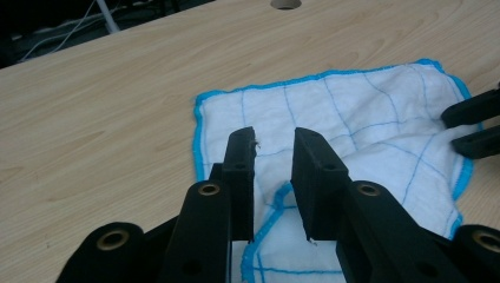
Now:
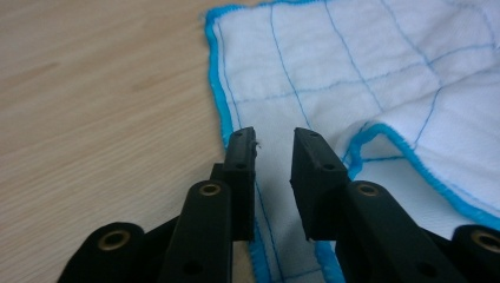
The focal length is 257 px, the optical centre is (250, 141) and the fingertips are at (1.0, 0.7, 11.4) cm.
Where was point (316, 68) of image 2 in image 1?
[269, 139]
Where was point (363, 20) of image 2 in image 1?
[310, 101]
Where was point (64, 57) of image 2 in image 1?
[107, 127]
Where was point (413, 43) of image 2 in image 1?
[343, 119]
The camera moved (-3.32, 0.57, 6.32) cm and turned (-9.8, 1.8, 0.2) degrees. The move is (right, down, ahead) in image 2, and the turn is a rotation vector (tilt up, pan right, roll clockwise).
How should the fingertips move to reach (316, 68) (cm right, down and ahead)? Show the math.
Same point in image 1: (269, 139)
Lens distortion: small
With the camera's turn undone = (269, 139) rotated by (9.8, -1.8, -0.2) degrees = (261, 95)
Disparity in x = 261 - 316 = -55 px
Pixels from centre = 261 - 250 = 11 px
Depth = (focal length * move right - pixels from centre * move ahead) / disparity = (257 * (-3.32) - 11 * 6.32) / (-55) = (-853.24 - 69.52) / (-55) = -922.76 / (-55) = 16.8 cm
Right of the camera = (x - centre x) * depth / focal length = (316 - 250) * 16.8 / 257 = 4.3 cm
Down from the camera = (y - centre y) * depth / focal length = (68 - 141) * 16.8 / 257 = -4.8 cm
Offset = (right, down, depth) - fingertips = (4.3, -4.8, 16.8) - (1.0, 0.7, 11.4) = (3.3, -5.5, 5.4) cm
Is that point where the fingertips would close? no
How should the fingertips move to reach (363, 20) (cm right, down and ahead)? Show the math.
Same point in image 1: (310, 101)
Lens distortion: small
With the camera's turn undone = (310, 101) rotated by (9.8, -1.8, -0.2) degrees = (304, 55)
Disparity in x = 304 - 363 = -59 px
Pixels from centre = 304 - 250 = 54 px
Depth = (focal length * move right - pixels from centre * move ahead) / disparity = (257 * (-3.32) - 54 * 6.32) / (-59) = (-853.24 - 341.28) / (-59) = -1194.52 / (-59) = 20.2 cm
Right of the camera = (x - centre x) * depth / focal length = (363 - 250) * 20.2 / 257 = 8.9 cm
Down from the camera = (y - centre y) * depth / focal length = (20 - 141) * 20.2 / 257 = -9.5 cm
Offset = (right, down, depth) - fingertips = (8.9, -9.5, 20.2) - (1.0, 0.7, 11.4) = (7.9, -10.2, 8.8) cm
Is that point where the fingertips would close? no
